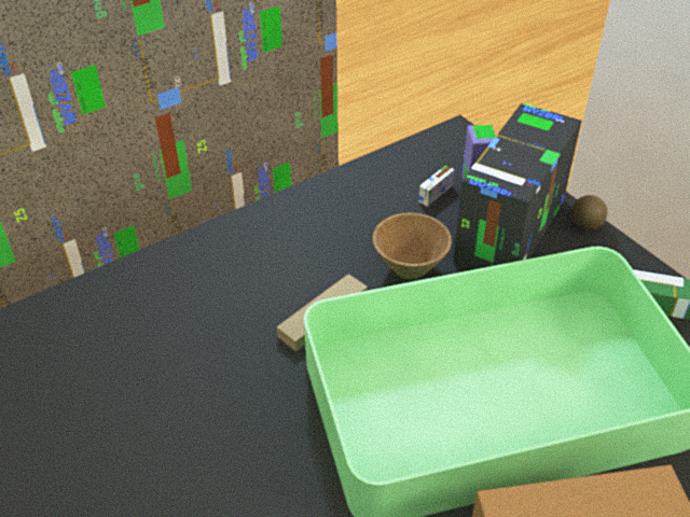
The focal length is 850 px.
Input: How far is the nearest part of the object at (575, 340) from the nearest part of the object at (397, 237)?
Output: 4.0 cm
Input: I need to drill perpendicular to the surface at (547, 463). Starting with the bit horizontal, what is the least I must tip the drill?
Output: 0 degrees
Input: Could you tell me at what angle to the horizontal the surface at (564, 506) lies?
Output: 0 degrees
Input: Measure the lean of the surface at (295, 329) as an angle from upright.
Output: 90 degrees
